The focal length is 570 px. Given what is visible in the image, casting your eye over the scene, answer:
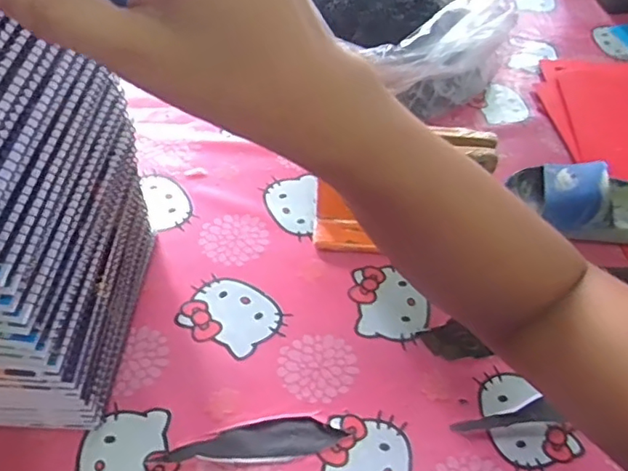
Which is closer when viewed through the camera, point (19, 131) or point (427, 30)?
point (19, 131)

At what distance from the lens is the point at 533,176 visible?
0.609m

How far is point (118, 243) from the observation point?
459mm

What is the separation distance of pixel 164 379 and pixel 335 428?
14.8cm

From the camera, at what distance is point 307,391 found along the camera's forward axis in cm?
47.8

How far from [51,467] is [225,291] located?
0.195m

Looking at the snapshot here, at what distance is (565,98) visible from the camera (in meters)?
0.710

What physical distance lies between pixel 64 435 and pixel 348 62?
379mm

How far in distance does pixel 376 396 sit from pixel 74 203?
279 millimetres

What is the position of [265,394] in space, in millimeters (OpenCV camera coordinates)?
(-40, 132, 475)

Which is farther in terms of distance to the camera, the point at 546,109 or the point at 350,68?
the point at 546,109

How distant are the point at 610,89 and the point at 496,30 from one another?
18.0 cm

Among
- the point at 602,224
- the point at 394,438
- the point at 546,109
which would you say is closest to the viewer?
the point at 394,438

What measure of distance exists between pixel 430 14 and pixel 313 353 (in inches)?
15.97

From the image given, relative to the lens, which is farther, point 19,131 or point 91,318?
point 91,318

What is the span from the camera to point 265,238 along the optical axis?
0.569 m

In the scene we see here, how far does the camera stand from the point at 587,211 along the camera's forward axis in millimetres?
552

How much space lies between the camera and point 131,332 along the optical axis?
50.5 cm

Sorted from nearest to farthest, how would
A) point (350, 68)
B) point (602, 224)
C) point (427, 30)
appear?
point (350, 68)
point (602, 224)
point (427, 30)

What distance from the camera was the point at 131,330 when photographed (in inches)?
19.94

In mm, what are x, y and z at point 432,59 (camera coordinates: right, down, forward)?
(130, -194, 624)

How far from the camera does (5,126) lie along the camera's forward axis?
11.36 inches

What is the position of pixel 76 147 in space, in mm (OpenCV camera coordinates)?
(-149, -56, 364)
